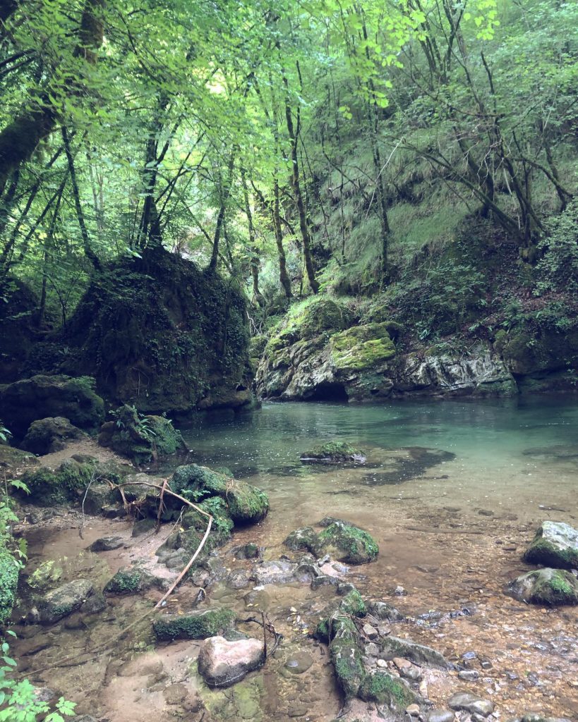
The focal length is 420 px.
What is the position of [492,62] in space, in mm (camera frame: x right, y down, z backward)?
(7239, -10644, -14977)

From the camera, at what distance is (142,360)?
13570 millimetres

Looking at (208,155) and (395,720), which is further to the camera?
(208,155)

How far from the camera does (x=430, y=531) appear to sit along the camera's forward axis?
4.80 metres

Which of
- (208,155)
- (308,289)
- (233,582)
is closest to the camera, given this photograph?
(233,582)

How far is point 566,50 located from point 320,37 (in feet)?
29.1

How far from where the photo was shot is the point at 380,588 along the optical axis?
3.64 metres

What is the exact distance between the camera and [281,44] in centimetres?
902

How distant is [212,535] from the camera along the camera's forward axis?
490 cm

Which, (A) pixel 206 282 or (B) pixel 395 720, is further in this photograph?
(A) pixel 206 282

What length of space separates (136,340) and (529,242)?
619 inches

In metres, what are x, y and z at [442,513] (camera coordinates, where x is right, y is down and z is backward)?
(1.94, 1.93, -5.32)

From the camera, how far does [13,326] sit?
42.3 ft

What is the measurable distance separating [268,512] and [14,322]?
37.0 feet

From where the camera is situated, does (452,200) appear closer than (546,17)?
No

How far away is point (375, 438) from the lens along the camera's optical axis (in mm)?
10438

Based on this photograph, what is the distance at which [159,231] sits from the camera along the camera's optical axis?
48.9 feet

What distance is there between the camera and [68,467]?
21.7 feet

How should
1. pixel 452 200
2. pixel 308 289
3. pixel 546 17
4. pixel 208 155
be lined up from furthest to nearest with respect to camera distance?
pixel 308 289, pixel 452 200, pixel 546 17, pixel 208 155

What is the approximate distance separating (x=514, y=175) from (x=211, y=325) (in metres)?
12.9

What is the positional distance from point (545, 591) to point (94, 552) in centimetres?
446

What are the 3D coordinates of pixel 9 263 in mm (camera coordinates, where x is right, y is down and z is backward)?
(-6594, -2306, -9922)

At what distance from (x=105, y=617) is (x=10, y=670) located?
0.79 m
